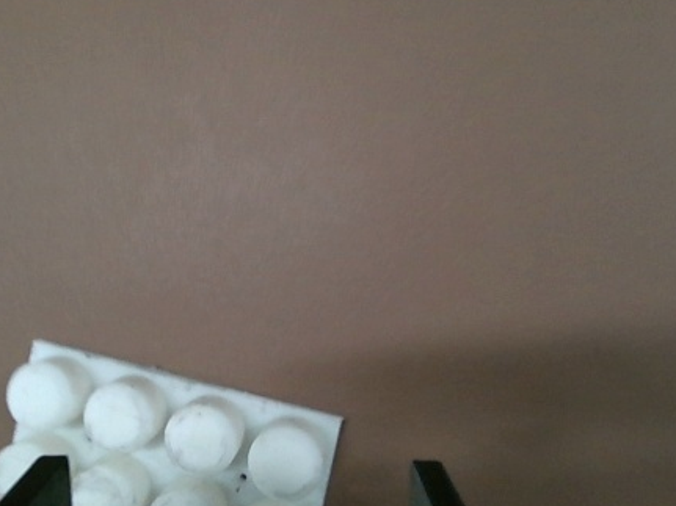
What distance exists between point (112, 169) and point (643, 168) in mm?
201

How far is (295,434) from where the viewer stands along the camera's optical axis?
21.3 centimetres

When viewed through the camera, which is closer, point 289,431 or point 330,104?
point 289,431

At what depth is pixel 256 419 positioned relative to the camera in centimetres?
22.6

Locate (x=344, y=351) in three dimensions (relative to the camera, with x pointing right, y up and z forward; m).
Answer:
(0.002, -0.037, 0.230)

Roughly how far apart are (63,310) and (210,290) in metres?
0.063

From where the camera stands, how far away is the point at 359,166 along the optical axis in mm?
233

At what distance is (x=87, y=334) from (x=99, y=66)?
110 millimetres

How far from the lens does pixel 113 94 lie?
0.790 ft

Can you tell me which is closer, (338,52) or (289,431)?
(289,431)

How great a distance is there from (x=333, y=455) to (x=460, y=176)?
0.114 m

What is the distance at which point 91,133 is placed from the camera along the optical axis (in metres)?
0.241

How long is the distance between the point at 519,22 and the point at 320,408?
0.532ft

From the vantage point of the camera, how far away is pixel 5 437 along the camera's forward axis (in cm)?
23.9

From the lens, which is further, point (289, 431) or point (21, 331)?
point (21, 331)

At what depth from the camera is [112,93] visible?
241mm

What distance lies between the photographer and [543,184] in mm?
228

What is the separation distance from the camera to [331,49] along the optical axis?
9.27 inches

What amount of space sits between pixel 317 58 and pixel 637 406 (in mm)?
173

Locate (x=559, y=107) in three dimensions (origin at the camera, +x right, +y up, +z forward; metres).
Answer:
(0.080, 0.053, 0.229)

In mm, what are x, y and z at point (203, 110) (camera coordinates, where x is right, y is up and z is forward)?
(-54, 57, 238)
